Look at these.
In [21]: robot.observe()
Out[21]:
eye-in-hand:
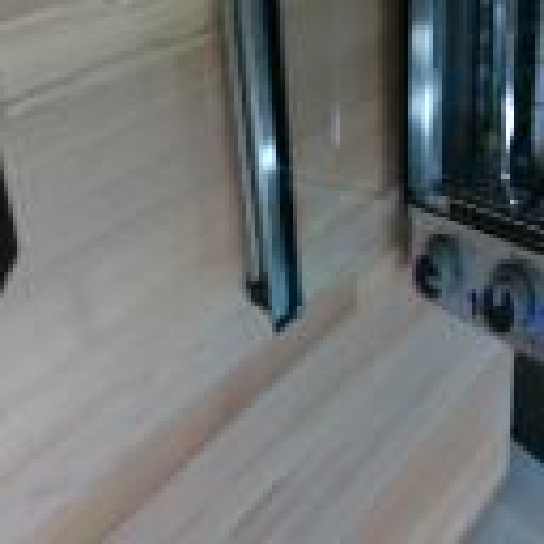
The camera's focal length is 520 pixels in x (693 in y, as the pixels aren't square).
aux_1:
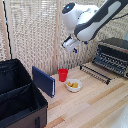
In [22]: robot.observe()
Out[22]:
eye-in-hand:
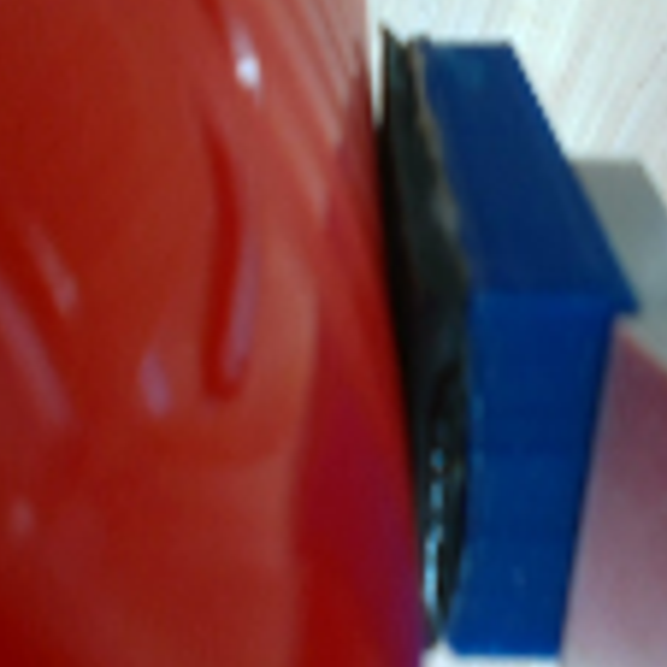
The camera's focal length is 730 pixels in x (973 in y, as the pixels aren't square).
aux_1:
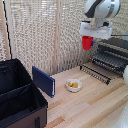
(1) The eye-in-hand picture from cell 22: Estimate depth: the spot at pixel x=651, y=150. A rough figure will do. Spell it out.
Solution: thirty-five centimetres
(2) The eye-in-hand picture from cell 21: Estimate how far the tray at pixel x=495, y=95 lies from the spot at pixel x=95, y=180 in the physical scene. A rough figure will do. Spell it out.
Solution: thirty-seven centimetres
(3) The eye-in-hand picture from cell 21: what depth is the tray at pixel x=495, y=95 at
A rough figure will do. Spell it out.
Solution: fifty centimetres
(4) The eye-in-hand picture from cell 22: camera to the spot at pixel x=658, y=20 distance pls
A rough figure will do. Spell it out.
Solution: thirty-two centimetres
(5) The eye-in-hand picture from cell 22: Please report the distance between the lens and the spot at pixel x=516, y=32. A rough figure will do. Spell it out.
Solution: thirty-two centimetres
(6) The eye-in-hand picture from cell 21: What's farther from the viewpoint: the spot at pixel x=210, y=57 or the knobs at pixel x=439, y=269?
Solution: the knobs at pixel x=439, y=269
